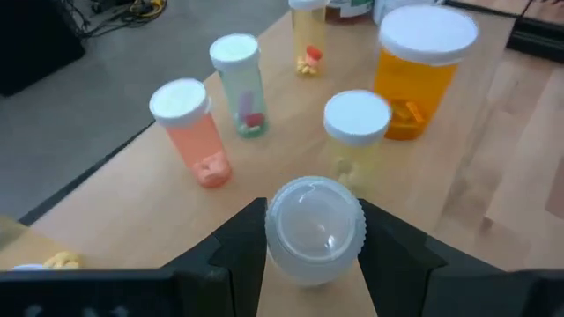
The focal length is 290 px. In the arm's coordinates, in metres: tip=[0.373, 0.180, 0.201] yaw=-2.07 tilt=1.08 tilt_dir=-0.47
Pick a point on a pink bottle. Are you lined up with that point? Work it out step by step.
Pink bottle: pixel (193, 132)
Where the gripper would land if it went straight down: (310, 210)
Gap right in the image: about -0.055 m
Gap up in the image: about 0.045 m
Image right, in the arm's axes = (cos(yaw), sin(yaw)) = (cos(-2.07), sin(-2.07)) = (-0.479, -0.878)
Image up, in the arm's axes = (-sin(yaw), cos(yaw)) = (0.878, -0.479)
Move = gap right * image right + gap up * image up = -0.055 * (-0.479, -0.878) + 0.045 * (0.878, -0.479) = (0.066, 0.027) m
New position = tip + move = (0.373, 0.180) + (0.066, 0.027) = (0.439, 0.207) m
Distance to move = sqrt(0.066^2 + 0.027^2) = 0.071 m
Lined up (within 0.02 m)? 0.071 >= 0.02, so no
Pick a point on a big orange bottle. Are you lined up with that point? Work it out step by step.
Big orange bottle: pixel (419, 71)
Where the gripper would land if it went straight down: (310, 210)
Gap right in the image: about 0.061 m
Gap up in the image: about 0.074 m
Image right, in the arm's axes = (cos(yaw), sin(yaw)) = (cos(-2.07), sin(-2.07)) = (-0.479, -0.878)
Image up, in the arm's axes = (-sin(yaw), cos(yaw)) = (0.878, -0.479)
Move = gap right * image right + gap up * image up = 0.061 * (-0.479, -0.878) + 0.074 * (0.878, -0.479) = (0.036, -0.089) m
New position = tip + move = (0.373, 0.180) + (0.036, -0.089) = (0.409, 0.091) m
Distance to move = sqrt(0.036^2 + (-0.089)^2) = 0.096 m
Lined up (within 0.02 m)? 0.096 >= 0.02, so no
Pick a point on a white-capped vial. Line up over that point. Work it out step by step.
White-capped vial: pixel (356, 130)
Where the gripper would land if it went straight down: (310, 210)
Gap right in the image: about 0.020 m
Gap up in the image: about 0.027 m
Image right, in the arm's axes = (cos(yaw), sin(yaw)) = (cos(-2.07), sin(-2.07)) = (-0.479, -0.878)
Image up, in the arm's axes = (-sin(yaw), cos(yaw)) = (0.878, -0.479)
Move = gap right * image right + gap up * image up = 0.020 * (-0.479, -0.878) + 0.027 * (0.878, -0.479) = (0.014, -0.030) m
New position = tip + move = (0.373, 0.180) + (0.014, -0.030) = (0.387, 0.150) m
Distance to move = sqrt(0.014^2 + (-0.030)^2) = 0.033 m
Lined up before the move (within 0.02 m)? 0.033 >= 0.02, so no
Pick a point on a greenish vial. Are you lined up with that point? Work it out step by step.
Greenish vial: pixel (241, 85)
Where the gripper would land if it went straight down: (310, 210)
Gap right in the image: about -0.035 m
Gap up in the image: about 0.083 m
Image right, in the arm's axes = (cos(yaw), sin(yaw)) = (cos(-2.07), sin(-2.07)) = (-0.479, -0.878)
Image up, in the arm's axes = (-sin(yaw), cos(yaw)) = (0.878, -0.479)
Move = gap right * image right + gap up * image up = -0.035 * (-0.479, -0.878) + 0.083 * (0.878, -0.479) = (0.090, -0.009) m
New position = tip + move = (0.373, 0.180) + (0.090, -0.009) = (0.463, 0.171) m
Distance to move = sqrt(0.090^2 + (-0.009)^2) = 0.090 m
Lined up (within 0.02 m)? 0.090 >= 0.02, so no
